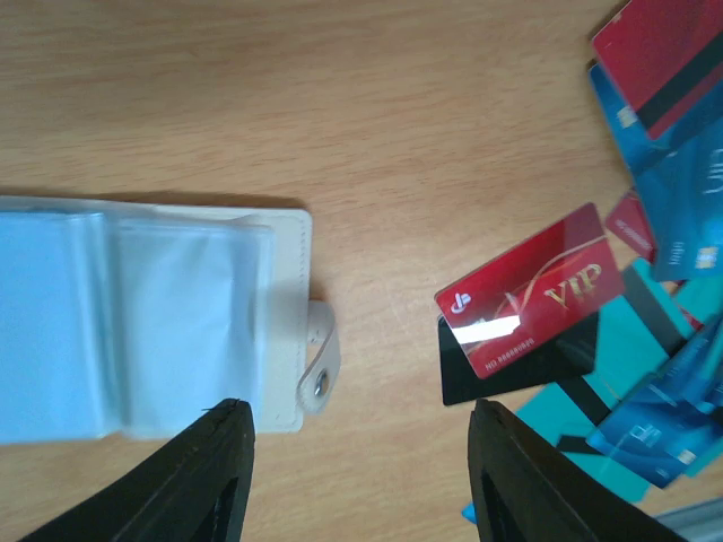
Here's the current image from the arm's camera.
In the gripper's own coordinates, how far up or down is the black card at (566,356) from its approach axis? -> Down: 69 millimeters
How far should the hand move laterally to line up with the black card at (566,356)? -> Right: 106 millimeters
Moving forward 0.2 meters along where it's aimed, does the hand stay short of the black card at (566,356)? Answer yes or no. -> No
